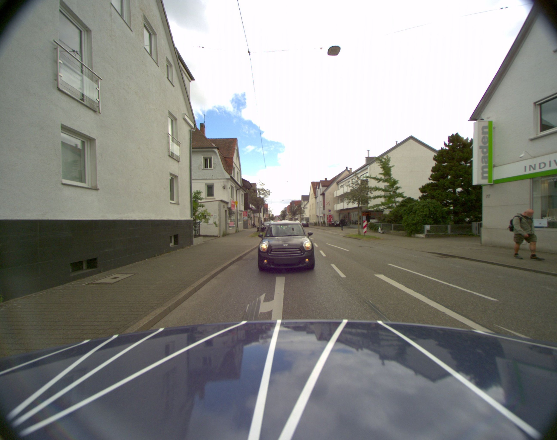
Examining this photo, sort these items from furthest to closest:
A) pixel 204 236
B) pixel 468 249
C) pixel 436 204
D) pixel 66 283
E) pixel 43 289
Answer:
1. pixel 204 236
2. pixel 436 204
3. pixel 468 249
4. pixel 66 283
5. pixel 43 289

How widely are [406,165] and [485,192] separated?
778 inches

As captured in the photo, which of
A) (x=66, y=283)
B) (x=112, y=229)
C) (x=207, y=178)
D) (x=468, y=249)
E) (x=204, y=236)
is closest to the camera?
(x=66, y=283)

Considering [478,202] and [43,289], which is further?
[478,202]

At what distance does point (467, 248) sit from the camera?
10100 mm

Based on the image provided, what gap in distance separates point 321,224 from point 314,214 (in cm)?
811

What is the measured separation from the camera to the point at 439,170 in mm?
15444

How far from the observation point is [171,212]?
30.6 feet

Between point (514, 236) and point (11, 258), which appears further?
point (514, 236)

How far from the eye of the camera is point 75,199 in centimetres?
486

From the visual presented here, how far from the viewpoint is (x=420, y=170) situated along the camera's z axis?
27206mm

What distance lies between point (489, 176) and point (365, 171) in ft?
67.8

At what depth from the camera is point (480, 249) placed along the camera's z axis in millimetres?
9498

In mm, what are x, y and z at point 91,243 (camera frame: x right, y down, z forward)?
(-5031, 580, 5242)

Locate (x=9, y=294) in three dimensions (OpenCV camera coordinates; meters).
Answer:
(-4.98, 1.32, 3.60)

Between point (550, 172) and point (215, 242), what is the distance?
17.1 m

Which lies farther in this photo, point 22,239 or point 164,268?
point 164,268

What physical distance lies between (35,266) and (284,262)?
5434mm

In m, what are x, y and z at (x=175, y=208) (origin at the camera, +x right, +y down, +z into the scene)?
(-5.17, -0.68, 9.72)

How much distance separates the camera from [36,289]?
4001 millimetres

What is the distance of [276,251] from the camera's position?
19.2 feet

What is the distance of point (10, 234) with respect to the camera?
143 inches

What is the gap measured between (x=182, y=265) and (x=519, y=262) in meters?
12.0
